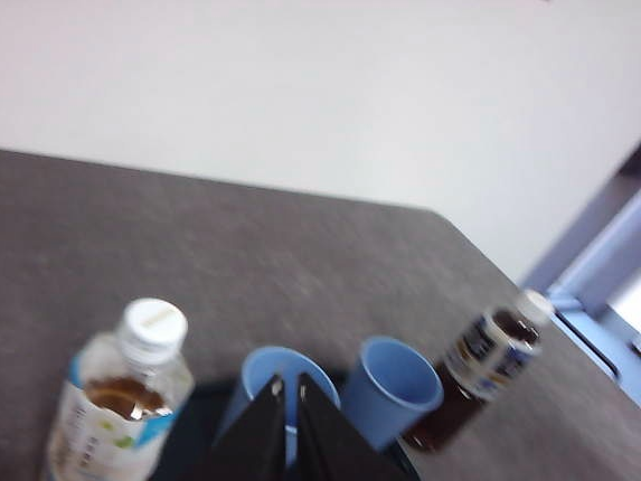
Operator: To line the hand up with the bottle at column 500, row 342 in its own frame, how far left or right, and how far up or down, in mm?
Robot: 198 mm right / 166 mm down
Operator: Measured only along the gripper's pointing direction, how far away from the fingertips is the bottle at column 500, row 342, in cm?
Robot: 32.5 cm
